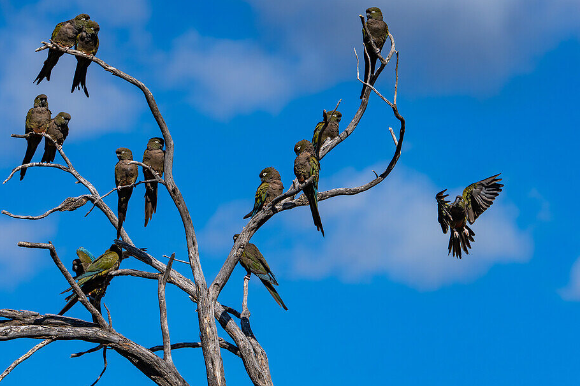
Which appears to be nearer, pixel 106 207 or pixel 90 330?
pixel 90 330

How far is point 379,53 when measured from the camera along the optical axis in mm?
17629

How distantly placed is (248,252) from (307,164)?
2164mm

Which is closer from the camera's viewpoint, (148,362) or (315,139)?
(148,362)

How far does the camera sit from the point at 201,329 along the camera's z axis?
639 inches

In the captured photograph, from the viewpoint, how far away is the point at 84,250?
18.2 meters

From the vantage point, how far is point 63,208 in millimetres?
16389

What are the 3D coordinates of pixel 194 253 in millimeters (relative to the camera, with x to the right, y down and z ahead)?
(-1254, 793, 16608)

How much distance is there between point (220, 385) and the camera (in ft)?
51.6

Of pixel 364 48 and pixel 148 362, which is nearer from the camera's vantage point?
pixel 148 362

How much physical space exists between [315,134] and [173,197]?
2.68 metres

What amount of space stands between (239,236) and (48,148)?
12.1 ft

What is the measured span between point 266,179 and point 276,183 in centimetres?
28

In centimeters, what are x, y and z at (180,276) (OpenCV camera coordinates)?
(-157, 119, 1806)

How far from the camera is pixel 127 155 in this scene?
1805 cm

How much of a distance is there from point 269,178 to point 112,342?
13.1 ft

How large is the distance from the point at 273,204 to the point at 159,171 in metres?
2.23

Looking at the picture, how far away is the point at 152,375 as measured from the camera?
14745 millimetres

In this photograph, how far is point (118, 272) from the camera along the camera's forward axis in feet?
56.7

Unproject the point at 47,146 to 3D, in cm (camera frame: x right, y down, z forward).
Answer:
(-357, -69, 1852)

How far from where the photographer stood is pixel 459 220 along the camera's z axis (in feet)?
65.8
